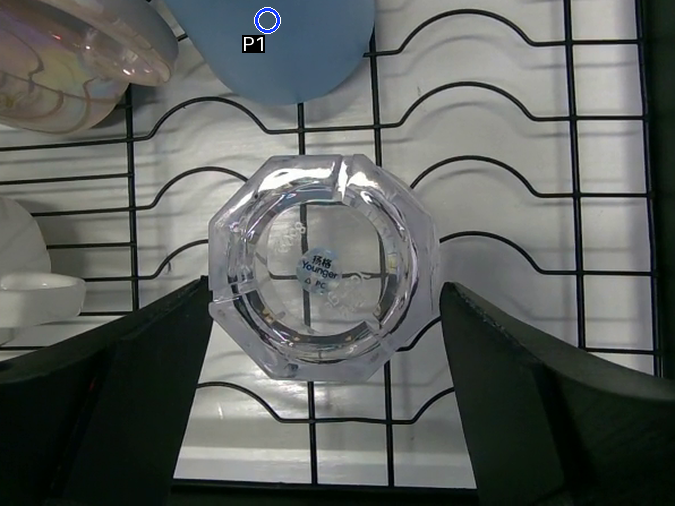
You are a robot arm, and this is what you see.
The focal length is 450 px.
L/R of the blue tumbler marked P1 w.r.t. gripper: left
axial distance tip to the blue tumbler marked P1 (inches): 2.8
